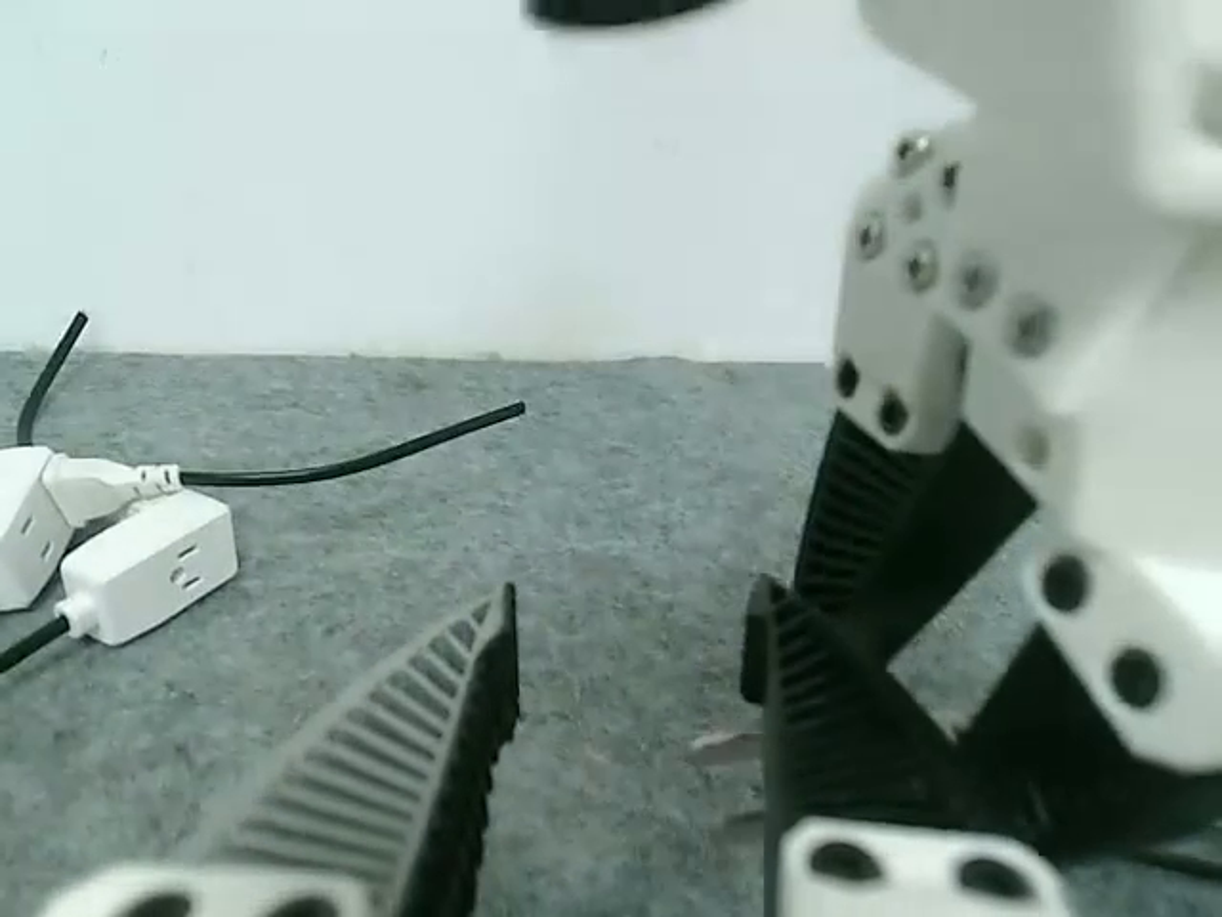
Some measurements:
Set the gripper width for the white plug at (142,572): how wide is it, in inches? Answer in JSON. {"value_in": 1.4}
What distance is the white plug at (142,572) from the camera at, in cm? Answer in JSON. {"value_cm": 26.6}
